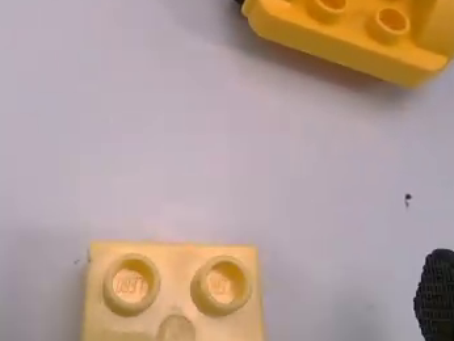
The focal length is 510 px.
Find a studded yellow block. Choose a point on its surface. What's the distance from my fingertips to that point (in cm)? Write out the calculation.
Where the fingertips would meet: at (177, 282), depth ≈ 9.5 cm
Studded yellow block: at (173, 311), depth ≈ 9.0 cm
Ahead = object depth − fingertip depth = 9.0 − 9.5 = -0.5 cm
Right of the fingertips ≈ -0.1 cm
Down from the fingertips ≈ 0.4 cm
Total distance = √(ahead² + right² + down²) = √((-0.5)² + (-0.1)² + 0.4²) = 0.6 cm
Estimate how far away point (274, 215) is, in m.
0.123
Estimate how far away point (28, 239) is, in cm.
11.0
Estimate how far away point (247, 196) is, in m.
0.124
